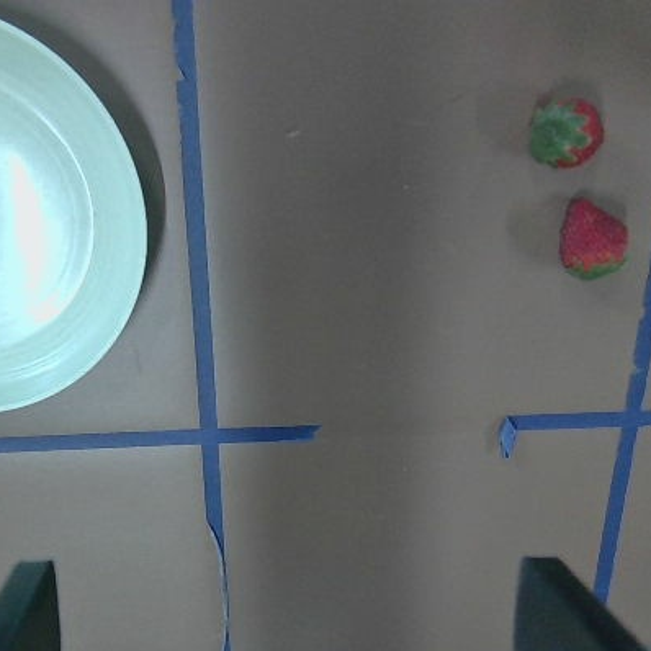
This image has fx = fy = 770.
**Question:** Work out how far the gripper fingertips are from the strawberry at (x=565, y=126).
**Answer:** around 279 mm

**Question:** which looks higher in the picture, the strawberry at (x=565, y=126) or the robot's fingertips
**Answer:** the strawberry at (x=565, y=126)

